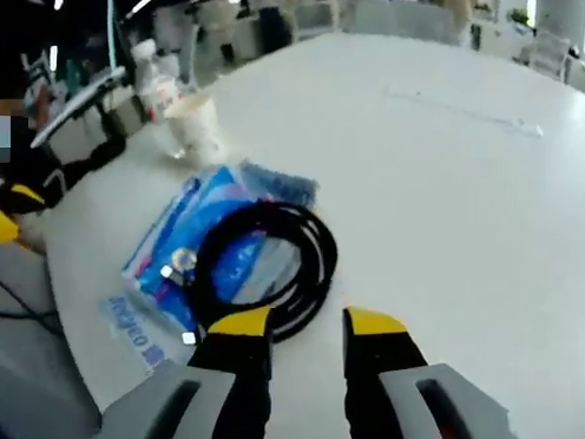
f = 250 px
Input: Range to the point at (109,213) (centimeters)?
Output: About 28.4 cm.
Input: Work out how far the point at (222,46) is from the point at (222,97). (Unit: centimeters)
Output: approx 429.6 cm
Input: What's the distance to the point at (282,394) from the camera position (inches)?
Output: The depth is 5.1 in.
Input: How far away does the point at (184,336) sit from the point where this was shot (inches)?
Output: 5.7 in, roughly.
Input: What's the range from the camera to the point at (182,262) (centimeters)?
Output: The depth is 17.5 cm.
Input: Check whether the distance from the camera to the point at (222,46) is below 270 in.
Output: Yes.
